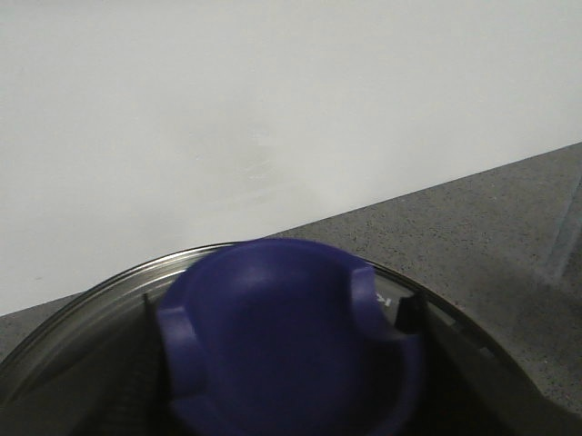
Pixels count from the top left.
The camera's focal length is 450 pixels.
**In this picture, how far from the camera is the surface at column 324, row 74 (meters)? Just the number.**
0.38

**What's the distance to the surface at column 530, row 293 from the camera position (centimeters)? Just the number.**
40

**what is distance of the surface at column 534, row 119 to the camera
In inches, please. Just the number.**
22

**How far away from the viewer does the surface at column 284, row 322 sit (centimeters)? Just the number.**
11

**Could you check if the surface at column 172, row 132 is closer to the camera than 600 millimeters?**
Yes

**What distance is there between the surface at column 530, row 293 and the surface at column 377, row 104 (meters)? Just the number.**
0.22

